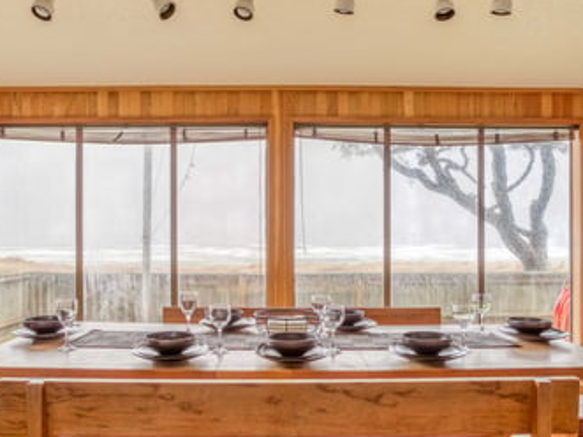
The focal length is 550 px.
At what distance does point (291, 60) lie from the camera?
3553mm

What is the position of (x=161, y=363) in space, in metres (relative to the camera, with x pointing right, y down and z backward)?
(-0.45, 0.50, -1.90)

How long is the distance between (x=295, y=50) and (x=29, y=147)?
2263 mm

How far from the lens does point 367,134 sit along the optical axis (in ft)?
13.8

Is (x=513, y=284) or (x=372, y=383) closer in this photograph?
(x=372, y=383)

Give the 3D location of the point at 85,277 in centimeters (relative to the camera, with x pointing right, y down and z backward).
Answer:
(-157, 45, -422)

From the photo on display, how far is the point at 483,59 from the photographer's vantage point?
11.5 feet

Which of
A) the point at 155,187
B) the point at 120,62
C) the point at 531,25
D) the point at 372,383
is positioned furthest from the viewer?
the point at 155,187

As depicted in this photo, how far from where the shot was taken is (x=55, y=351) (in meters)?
2.11

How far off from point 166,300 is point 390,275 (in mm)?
1724

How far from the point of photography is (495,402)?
1.25 meters

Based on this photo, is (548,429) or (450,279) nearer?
(548,429)

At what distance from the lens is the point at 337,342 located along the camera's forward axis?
2.27 meters

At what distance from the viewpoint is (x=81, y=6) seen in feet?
8.92

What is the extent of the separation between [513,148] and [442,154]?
0.55 m

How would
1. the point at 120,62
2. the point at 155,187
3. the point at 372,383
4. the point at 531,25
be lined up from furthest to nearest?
the point at 155,187 → the point at 120,62 → the point at 531,25 → the point at 372,383

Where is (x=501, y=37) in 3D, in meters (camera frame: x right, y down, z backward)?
(1.18, -1.01, -3.14)

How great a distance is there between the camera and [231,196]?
4215 millimetres

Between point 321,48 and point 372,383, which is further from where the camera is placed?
point 321,48

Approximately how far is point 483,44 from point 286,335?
2193mm

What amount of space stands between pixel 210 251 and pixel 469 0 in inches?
98.2

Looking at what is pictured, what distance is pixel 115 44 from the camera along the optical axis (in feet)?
10.7

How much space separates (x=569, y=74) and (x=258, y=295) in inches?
105
